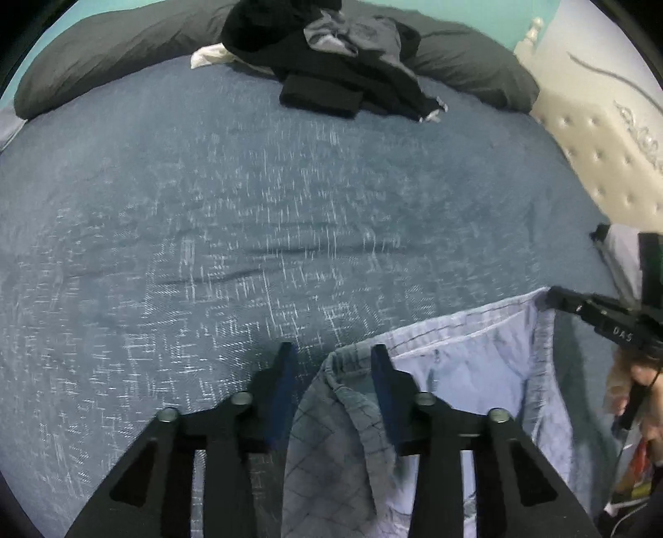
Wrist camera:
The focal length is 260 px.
<question>how about the blue bedspread at pixel (290, 207), is it farther than 6 in from the camera
True or false?</question>
<answer>true</answer>
<question>In this picture, how far from the camera is the spot at (135, 142) in inches?</question>
<answer>roughly 8.1 in</answer>
<question>Distance of the blue bedspread at pixel (290, 207) relative to the spot at (452, 248) in inches?</question>
<answer>roughly 6.3 in</answer>
<question>How far does the spot at (452, 248) lie from the point of view of this shot in inches?</question>
<answer>roughly 9.2 in</answer>
<question>Compare the spot at (499, 191) with the spot at (216, 130): which one is closer to the camera?</question>
<answer>the spot at (216, 130)</answer>
